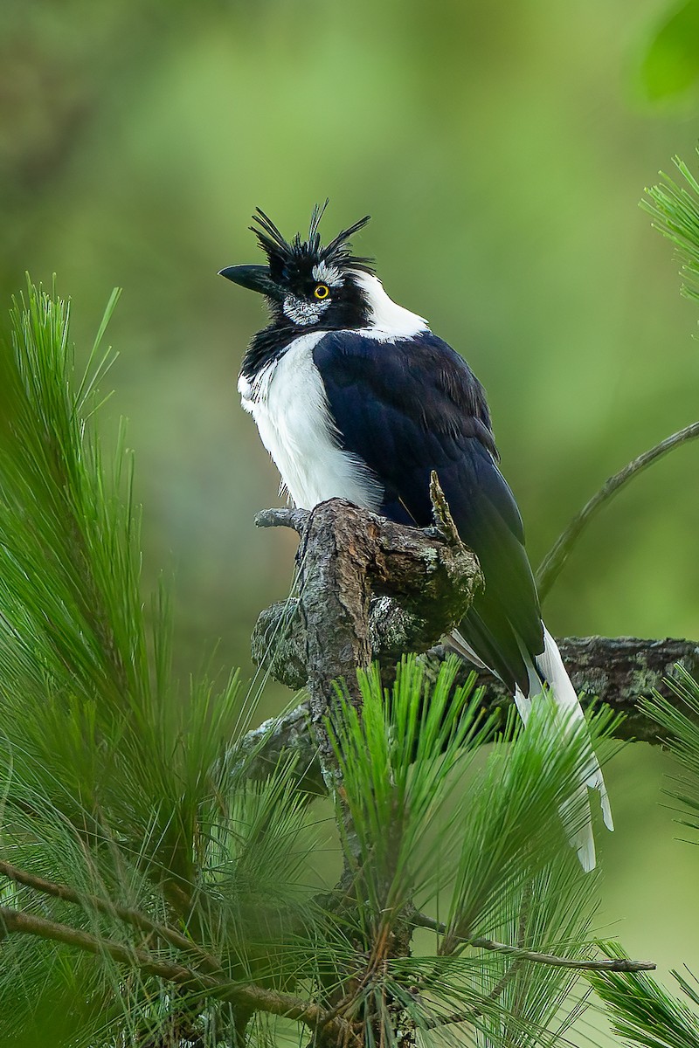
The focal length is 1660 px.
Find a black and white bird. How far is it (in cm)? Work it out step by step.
Pixel: (389, 444)
Edge pixels: (258, 213), (609, 826)
Size in pixels = √((609 - 258)² + (826 - 213)²) = 706 px
Real size ≈ 33.0 cm
Depth = focal length × real size / size in pixels = 1660 × 33.0 / 706 = 77.6 cm
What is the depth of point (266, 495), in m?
1.040
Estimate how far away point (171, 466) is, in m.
1.023
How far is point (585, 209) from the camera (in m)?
0.994
